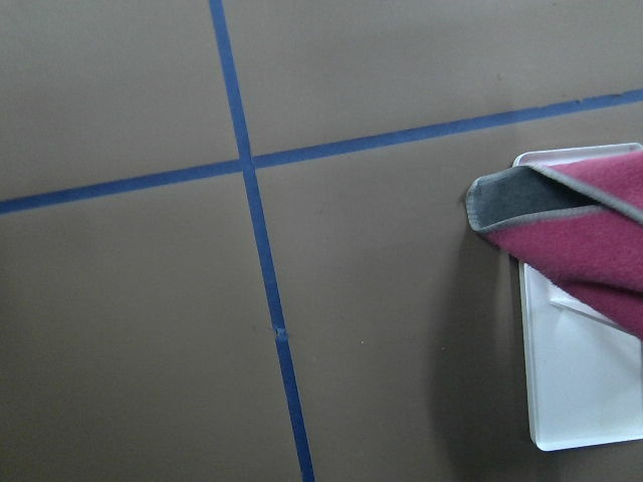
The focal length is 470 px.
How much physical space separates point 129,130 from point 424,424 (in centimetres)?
33.0

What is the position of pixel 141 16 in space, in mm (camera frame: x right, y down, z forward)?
(-136, -172, 352)

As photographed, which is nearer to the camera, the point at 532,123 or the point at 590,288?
the point at 590,288

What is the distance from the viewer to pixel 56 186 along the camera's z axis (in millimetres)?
357

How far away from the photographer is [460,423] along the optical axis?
383 mm

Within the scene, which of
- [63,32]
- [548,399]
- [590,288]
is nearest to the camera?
[590,288]

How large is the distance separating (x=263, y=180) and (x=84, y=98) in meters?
0.148

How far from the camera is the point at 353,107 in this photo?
0.363 metres

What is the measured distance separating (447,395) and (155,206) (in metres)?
0.278

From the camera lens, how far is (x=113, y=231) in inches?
14.23

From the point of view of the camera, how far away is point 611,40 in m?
0.368

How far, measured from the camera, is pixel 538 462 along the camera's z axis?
0.388m

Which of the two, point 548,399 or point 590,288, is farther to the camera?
point 548,399

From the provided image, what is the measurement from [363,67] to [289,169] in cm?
9.7

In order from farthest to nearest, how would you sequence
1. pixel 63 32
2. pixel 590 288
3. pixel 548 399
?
1. pixel 548 399
2. pixel 63 32
3. pixel 590 288

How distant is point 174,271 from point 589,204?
0.963 ft

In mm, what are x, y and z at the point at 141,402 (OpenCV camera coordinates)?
(-144, 126, 371)

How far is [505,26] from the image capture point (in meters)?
0.364

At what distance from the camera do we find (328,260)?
370mm

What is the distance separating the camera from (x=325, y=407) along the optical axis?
37.8 cm

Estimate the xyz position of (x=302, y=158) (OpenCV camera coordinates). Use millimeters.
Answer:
(-15, -67, 364)

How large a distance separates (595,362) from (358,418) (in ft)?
0.656

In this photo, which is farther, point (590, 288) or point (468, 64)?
point (468, 64)
